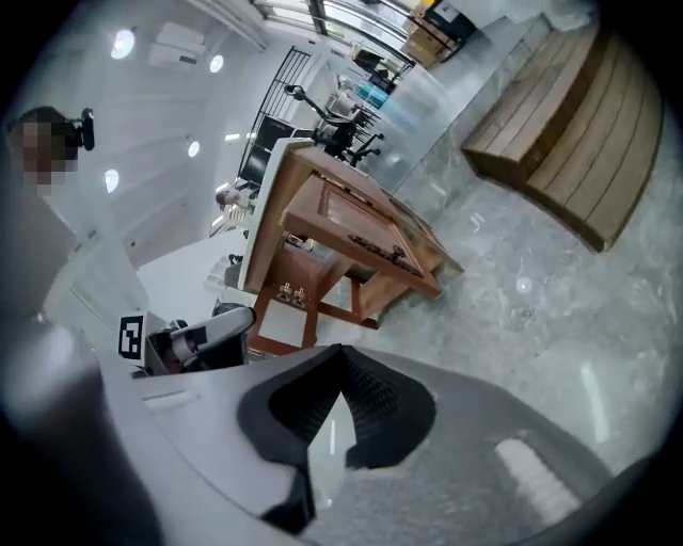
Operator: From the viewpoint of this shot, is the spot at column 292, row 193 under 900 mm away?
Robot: Yes
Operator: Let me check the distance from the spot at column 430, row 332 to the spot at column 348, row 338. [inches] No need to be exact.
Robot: Approx. 25 in
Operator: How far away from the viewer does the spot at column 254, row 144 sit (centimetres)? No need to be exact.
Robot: Approx. 132 cm
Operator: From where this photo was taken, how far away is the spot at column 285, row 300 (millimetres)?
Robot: Approx. 654 mm
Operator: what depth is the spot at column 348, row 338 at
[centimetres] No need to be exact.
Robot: Approx. 108 cm
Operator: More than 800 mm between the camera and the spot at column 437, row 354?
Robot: No
